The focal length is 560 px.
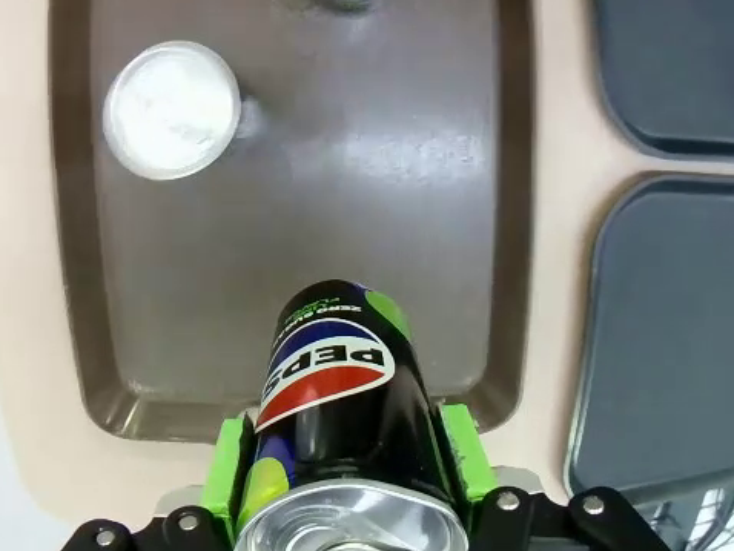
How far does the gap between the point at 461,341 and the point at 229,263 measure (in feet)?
0.516

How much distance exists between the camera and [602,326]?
1.198 ft

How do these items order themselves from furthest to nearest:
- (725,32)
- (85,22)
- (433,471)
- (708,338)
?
(708,338) > (725,32) > (85,22) > (433,471)

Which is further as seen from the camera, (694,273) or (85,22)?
(694,273)

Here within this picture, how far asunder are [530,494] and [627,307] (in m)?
0.297

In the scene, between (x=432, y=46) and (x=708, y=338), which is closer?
(x=432, y=46)

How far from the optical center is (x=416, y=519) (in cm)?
10.6

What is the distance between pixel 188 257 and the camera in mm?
334

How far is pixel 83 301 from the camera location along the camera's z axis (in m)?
0.322

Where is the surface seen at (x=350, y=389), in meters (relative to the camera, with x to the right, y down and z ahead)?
(-0.004, 0.027, 0.131)

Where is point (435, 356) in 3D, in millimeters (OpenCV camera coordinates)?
(45, 53, 362)

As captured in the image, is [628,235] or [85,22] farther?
[628,235]

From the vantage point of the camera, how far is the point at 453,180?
1.093 feet

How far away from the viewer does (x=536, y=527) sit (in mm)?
100

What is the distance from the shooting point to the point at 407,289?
34.9 centimetres

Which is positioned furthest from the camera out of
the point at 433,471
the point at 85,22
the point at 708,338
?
the point at 708,338

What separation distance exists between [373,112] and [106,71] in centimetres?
16.7

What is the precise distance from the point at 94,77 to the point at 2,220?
119 mm

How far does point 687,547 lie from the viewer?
61.6cm

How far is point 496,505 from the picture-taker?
104 mm

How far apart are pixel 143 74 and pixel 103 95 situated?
134 millimetres

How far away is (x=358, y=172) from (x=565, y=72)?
0.486 ft

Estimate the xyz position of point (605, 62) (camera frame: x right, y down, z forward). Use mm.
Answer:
(157, -137, 320)
